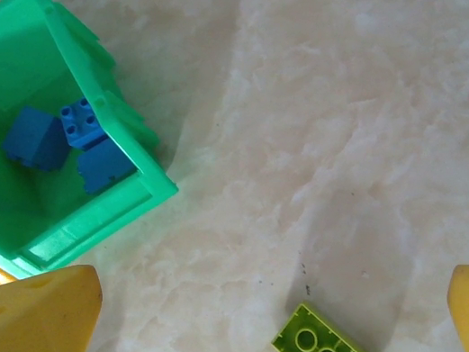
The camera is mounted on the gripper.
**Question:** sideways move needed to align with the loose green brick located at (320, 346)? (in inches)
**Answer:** Right 1.1 inches.

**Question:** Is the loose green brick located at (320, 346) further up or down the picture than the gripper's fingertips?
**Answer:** Down.

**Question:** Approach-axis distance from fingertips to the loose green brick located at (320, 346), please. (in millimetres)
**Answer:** 72 millimetres.

